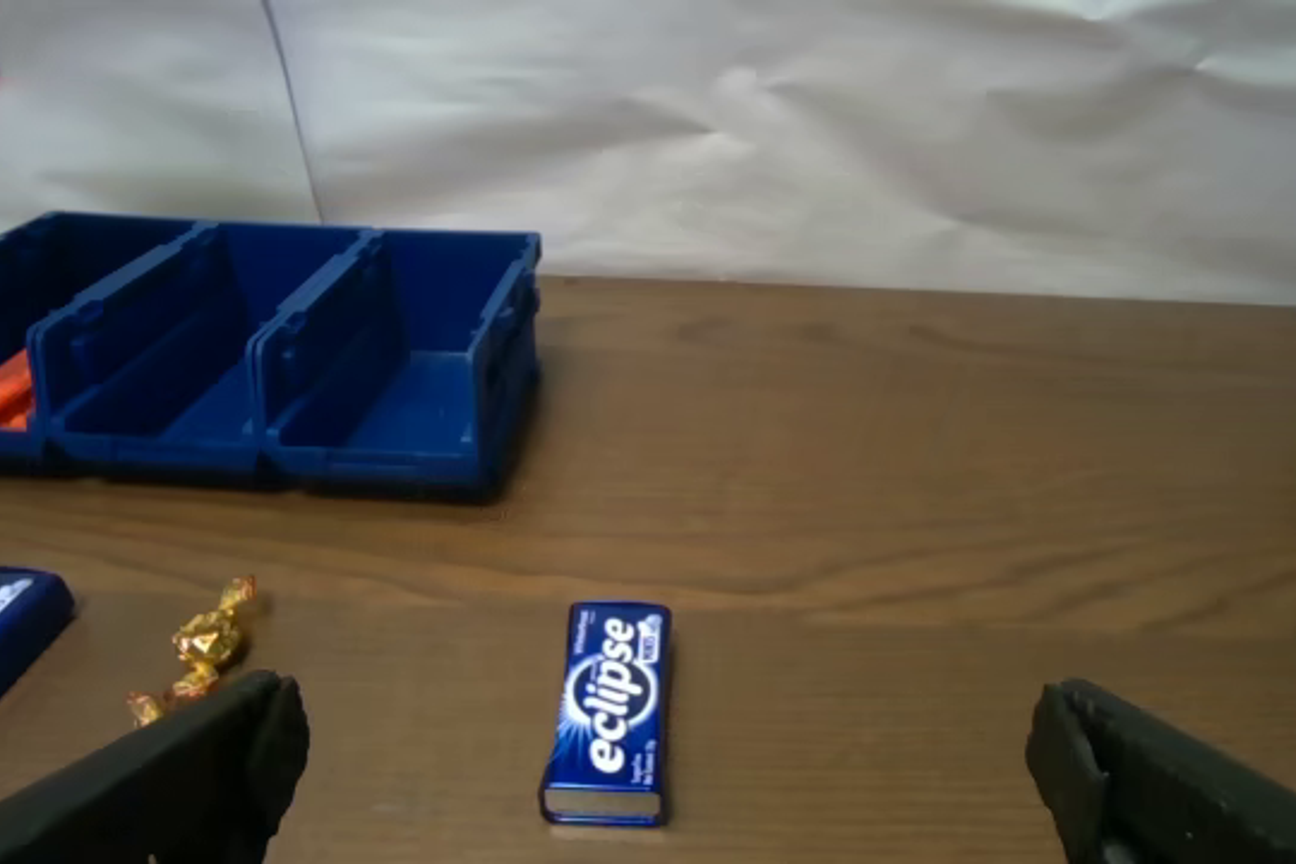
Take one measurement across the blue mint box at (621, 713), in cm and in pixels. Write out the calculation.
Actual size: about 3.4 cm
Endpoints: (559, 712), (663, 715)
Size in pixels = sqrt((663 - 559)^2 + (715 - 712)^2) = 104 px
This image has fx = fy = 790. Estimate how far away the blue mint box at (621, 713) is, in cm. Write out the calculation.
Depth = focal length * actual size / size in pixels = 790 * 3.4 / 104 = 25.8 cm
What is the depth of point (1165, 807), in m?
0.075
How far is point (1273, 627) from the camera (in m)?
0.329
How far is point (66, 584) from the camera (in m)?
0.330
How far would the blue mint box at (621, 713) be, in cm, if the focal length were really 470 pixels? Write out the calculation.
Depth = focal length * actual size / size in pixels = 470 * 3.4 / 104 = 15.4 cm
